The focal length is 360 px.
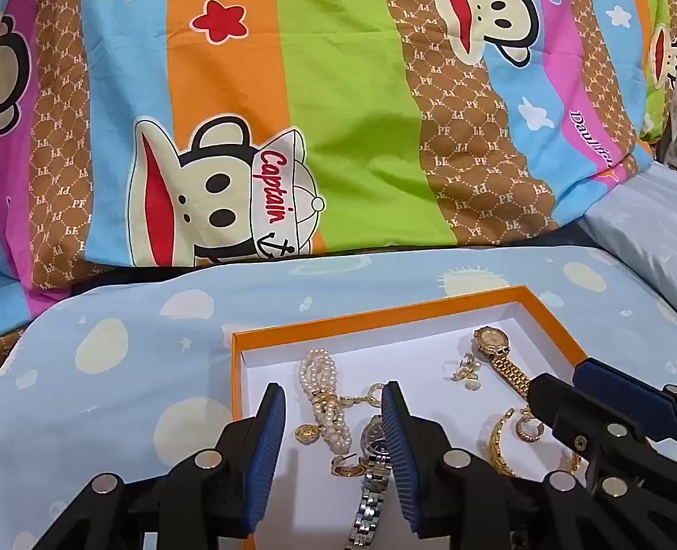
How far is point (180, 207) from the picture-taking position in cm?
33.1

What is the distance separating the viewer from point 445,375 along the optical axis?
8.17 inches

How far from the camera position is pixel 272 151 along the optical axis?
14.32 inches

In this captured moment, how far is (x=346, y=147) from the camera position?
378mm

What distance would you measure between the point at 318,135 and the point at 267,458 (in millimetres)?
345

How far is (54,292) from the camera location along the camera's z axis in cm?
34.3

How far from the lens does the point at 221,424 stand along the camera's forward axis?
0.596 feet

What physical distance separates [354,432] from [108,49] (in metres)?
0.430

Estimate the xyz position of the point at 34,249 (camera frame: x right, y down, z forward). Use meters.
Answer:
(-0.374, -0.040, 0.321)

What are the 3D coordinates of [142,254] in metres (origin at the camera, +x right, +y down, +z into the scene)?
(-0.206, -0.024, 0.337)

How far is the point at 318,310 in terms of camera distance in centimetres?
26.4

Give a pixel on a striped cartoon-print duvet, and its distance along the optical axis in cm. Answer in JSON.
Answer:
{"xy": [274, 96], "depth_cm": 35.3}

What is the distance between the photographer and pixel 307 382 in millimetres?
200

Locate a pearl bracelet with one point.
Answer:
[323, 395]

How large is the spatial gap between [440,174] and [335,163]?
0.409ft

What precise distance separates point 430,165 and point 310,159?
0.471 ft

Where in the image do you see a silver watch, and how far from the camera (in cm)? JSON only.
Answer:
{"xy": [368, 494], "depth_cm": 14.5}

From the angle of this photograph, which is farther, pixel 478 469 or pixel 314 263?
pixel 314 263

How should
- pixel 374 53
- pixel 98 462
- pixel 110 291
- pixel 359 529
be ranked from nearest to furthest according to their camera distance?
pixel 359 529 → pixel 98 462 → pixel 110 291 → pixel 374 53

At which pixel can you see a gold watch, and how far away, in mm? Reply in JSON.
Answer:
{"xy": [498, 354], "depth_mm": 209}

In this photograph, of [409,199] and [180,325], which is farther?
[409,199]
